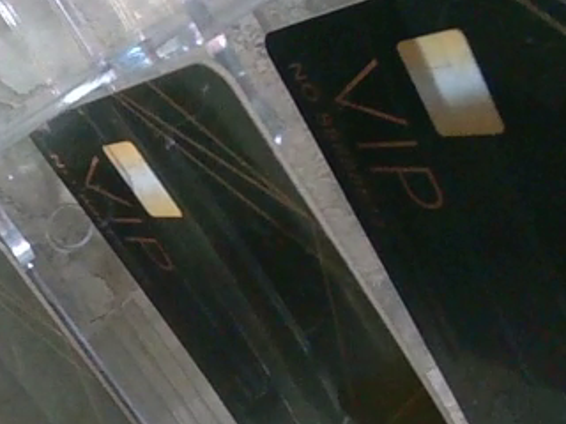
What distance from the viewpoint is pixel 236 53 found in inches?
5.15

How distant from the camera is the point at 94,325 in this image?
130mm

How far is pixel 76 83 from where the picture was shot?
12.2 cm

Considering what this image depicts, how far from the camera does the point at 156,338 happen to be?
0.134m

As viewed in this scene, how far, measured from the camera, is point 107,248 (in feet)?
0.421

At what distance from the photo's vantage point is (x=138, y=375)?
0.134 metres

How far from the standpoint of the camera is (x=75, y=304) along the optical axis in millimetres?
128

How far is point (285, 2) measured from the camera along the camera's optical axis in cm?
13.3

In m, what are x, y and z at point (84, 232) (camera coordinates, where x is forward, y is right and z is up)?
(0.126, -0.037, -0.004)

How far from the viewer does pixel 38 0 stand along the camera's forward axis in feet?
0.385
